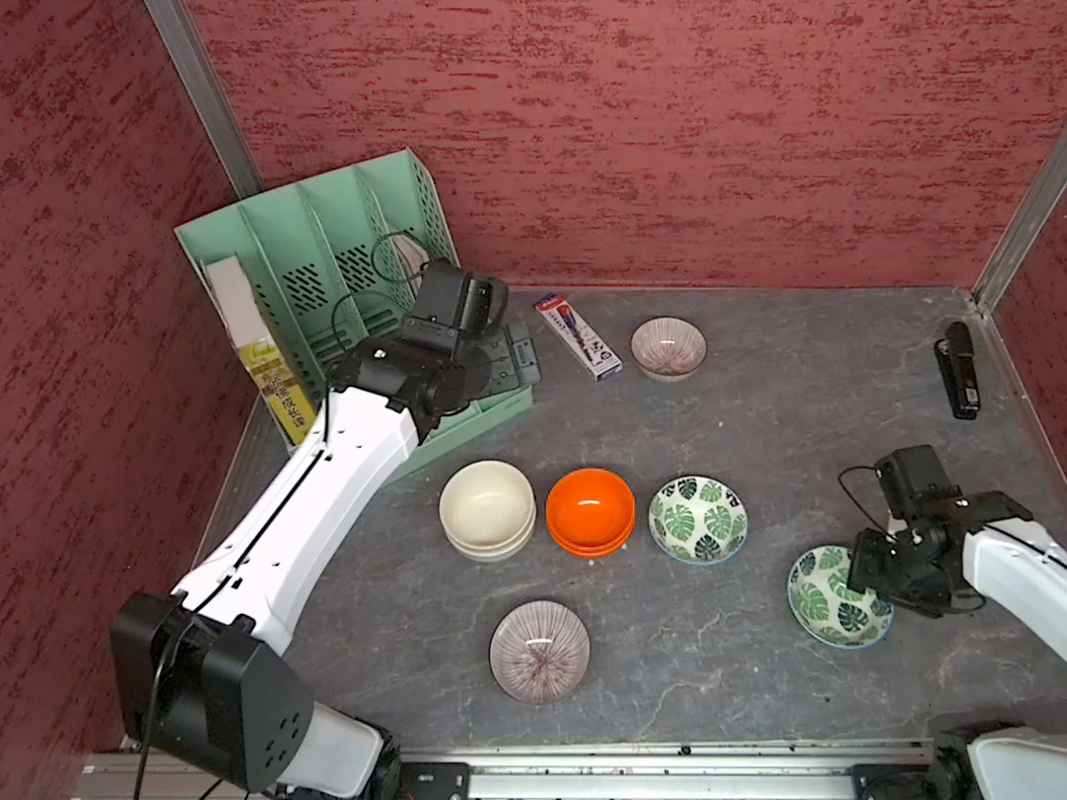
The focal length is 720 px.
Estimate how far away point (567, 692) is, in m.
0.816
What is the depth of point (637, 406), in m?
1.086
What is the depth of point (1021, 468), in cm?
102.2
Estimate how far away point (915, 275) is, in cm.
125.0
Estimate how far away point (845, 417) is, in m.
1.076
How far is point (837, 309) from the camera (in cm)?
121.6
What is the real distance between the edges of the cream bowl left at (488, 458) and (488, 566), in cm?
13.1
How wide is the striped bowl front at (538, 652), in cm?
10.9
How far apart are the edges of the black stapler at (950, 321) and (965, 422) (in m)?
0.163
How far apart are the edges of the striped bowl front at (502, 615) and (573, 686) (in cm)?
11.3
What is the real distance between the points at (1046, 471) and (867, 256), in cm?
42.7
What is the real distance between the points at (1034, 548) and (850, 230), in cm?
70.9
